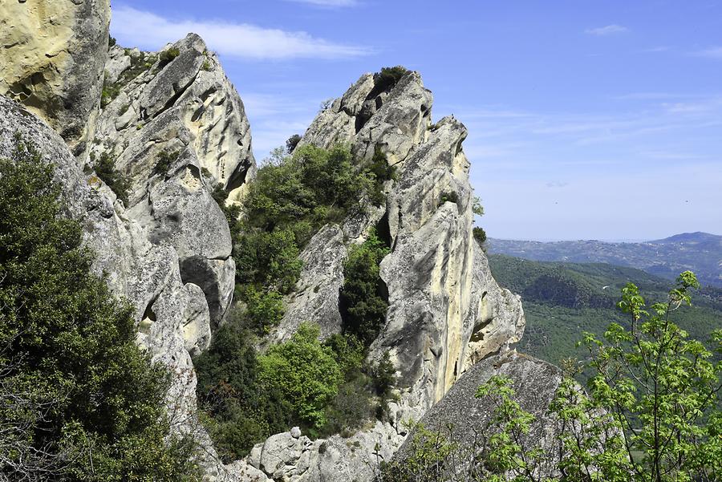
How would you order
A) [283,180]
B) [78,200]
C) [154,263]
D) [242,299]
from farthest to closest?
[283,180] → [242,299] → [154,263] → [78,200]

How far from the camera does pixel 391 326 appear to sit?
3475 cm

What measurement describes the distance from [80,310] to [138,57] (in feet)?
136

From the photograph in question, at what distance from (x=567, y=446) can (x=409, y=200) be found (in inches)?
1147

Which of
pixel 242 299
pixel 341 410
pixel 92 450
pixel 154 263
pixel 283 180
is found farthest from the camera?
pixel 283 180

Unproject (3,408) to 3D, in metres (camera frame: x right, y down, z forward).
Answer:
(-8.30, 3.89, 12.46)

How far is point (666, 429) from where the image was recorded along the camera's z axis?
34.1 ft

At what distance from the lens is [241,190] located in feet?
157

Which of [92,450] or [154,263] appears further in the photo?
[154,263]

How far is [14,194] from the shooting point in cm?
1416

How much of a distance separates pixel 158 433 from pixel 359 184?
97.1ft

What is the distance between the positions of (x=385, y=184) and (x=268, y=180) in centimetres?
994

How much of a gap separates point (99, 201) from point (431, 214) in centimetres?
2368

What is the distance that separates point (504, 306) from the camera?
47469 millimetres

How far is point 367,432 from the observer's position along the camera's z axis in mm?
30938

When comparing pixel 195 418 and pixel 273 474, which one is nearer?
pixel 195 418

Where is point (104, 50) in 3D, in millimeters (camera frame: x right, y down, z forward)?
(-9697, -7224, 20312)

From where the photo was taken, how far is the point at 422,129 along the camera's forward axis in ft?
159

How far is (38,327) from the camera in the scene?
43.9 ft

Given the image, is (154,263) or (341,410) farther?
(341,410)

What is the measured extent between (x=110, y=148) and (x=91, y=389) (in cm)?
2737

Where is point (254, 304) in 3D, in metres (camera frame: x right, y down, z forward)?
(-7.20, 4.29, 36.38)

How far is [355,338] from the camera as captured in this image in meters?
35.0
